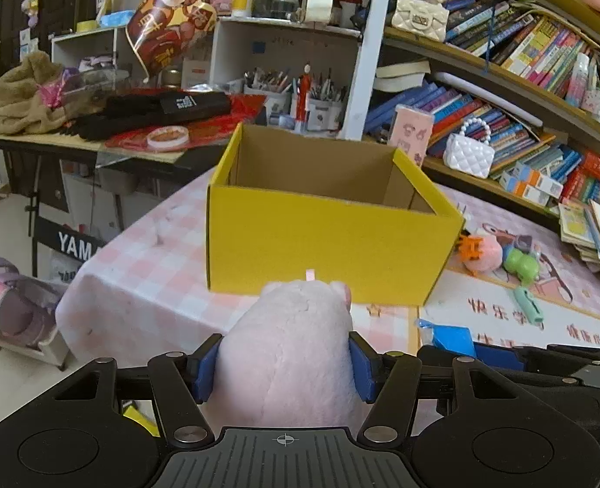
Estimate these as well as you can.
Prompt: I want the one farther from the camera, the point at [56, 371] or the point at [433, 40].
A) the point at [56, 371]
B) the point at [433, 40]
Response: A

Prompt: Kindly provide the distance between the point at [56, 371] and the point at [113, 350].
A) 148.2 centimetres
B) 83.7 centimetres
Response: B

Prompt: between the point at [110, 195] and the point at [113, 350] which is further from camera
A) the point at [110, 195]
B) the point at [113, 350]
Response: A

Prompt: Which has the lower depth value, the point at [82, 483] or the point at [328, 318]?
A) the point at [82, 483]
B) the point at [328, 318]
Response: A

Prompt: camera to the point at [524, 107] distance pls
A) 41.2 centimetres
B) 68.2 centimetres
Response: B

Prompt: What is the distance between the point at [433, 40] and the point at [82, 483], measured point to point?
A) 131.2 centimetres
B) 81.6 centimetres
Response: B

